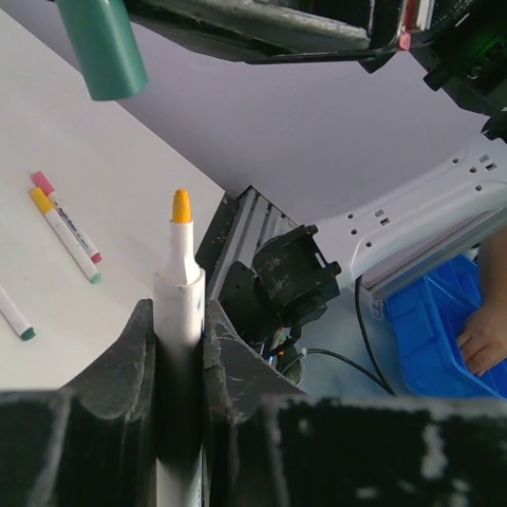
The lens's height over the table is 352 millimetres.
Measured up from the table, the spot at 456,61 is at 348 millimetres.
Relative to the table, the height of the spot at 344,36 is 337 millimetres.
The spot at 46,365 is 0 millimetres above the table.
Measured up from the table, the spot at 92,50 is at 311 millimetres.
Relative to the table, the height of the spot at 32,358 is 0 millimetres.
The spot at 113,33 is 316 millimetres above the table.
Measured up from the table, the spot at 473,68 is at 351 millimetres.
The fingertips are 251 millimetres off the table.
